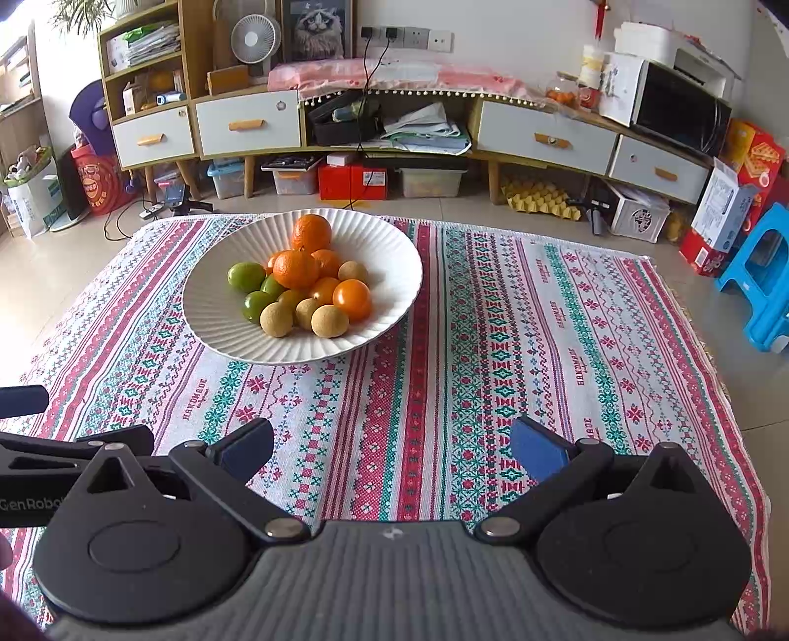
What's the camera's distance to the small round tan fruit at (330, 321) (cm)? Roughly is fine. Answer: Its depth is about 25 centimetres.
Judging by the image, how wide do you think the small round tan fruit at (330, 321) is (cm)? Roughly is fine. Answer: roughly 3 centimetres
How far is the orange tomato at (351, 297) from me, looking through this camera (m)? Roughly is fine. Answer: Its depth is about 0.27 metres.
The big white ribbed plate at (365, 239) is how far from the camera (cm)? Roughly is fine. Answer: Approximately 35 centimetres.
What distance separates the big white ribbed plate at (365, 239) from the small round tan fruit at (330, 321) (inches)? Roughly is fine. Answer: It's about 5 inches.
